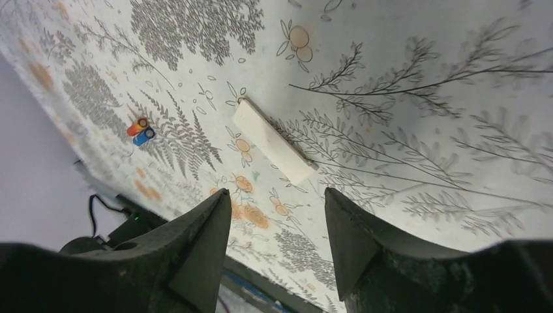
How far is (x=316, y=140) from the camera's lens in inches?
6.19

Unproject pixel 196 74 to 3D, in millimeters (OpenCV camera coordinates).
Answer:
(-55, -56, 187)

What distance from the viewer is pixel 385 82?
0.380 feet

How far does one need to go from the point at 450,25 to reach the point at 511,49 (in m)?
0.019

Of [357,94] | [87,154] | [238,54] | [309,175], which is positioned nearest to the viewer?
[357,94]

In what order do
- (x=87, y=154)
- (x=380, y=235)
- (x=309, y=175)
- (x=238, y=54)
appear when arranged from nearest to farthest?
(x=380, y=235), (x=238, y=54), (x=309, y=175), (x=87, y=154)

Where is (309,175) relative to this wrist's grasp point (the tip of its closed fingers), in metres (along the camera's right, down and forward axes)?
(0.020, -0.008, 0.026)

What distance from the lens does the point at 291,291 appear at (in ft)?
1.029

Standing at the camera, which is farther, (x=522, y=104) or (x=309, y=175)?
(x=309, y=175)

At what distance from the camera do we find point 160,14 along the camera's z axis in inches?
6.80

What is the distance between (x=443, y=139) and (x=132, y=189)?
0.474 metres

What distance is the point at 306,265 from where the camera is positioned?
0.255 metres

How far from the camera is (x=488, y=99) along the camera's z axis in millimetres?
98

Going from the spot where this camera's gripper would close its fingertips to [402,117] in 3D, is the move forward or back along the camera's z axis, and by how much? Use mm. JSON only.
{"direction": "back", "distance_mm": 29}

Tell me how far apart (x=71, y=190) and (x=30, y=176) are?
3.50 inches

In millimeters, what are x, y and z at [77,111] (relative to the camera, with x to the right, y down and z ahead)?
(-285, -68, 396)

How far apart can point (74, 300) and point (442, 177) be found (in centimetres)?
13.4

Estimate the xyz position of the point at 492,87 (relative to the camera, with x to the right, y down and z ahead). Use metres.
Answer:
(0.073, -0.025, 0.095)

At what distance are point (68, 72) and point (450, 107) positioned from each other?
39.0cm

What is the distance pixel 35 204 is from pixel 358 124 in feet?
2.536

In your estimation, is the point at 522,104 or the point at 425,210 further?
the point at 425,210

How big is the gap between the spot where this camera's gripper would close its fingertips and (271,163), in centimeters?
4.8

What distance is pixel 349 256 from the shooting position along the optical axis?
0.099 m

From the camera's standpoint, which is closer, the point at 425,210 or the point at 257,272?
the point at 425,210

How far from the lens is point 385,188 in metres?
0.148

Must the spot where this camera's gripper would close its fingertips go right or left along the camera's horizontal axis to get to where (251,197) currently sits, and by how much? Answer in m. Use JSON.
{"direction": "left", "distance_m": 0.023}

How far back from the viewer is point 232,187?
25.0 cm
